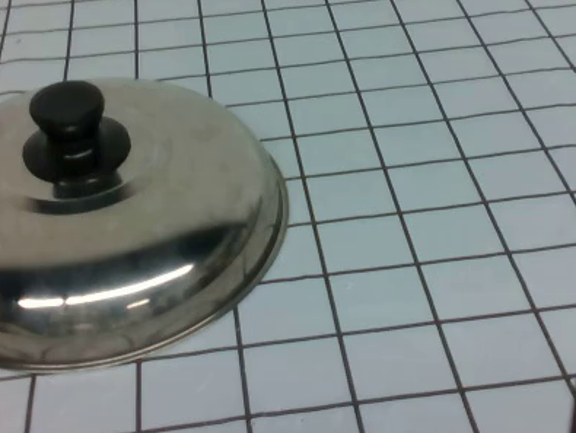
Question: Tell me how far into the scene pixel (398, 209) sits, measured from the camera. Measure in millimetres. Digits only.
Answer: 491

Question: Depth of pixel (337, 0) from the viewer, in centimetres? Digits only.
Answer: 66.8

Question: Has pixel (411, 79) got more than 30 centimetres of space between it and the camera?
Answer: yes

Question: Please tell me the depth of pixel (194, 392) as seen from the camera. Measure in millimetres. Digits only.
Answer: 400

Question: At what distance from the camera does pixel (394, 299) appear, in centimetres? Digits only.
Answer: 44.0

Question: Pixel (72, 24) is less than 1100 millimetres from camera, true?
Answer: yes

